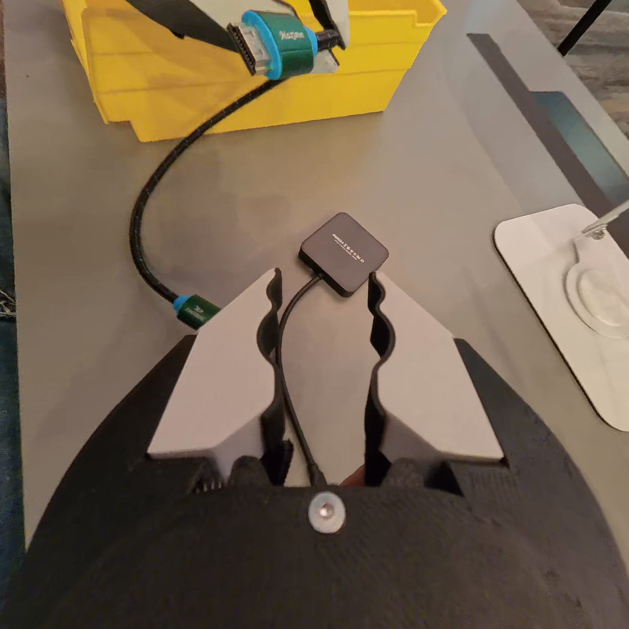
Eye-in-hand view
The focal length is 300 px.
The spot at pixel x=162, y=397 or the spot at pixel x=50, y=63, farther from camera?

The more distant is the spot at pixel x=50, y=63.

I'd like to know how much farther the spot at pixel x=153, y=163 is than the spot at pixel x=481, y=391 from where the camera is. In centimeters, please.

Roughly 19.0 centimeters.

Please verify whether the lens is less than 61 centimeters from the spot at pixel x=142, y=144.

yes

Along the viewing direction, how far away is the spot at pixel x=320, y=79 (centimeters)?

Approximately 27.2 centimeters.

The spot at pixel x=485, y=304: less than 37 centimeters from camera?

yes

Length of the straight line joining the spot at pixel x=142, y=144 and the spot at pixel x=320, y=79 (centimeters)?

Around 17.1 centimeters, point to point.

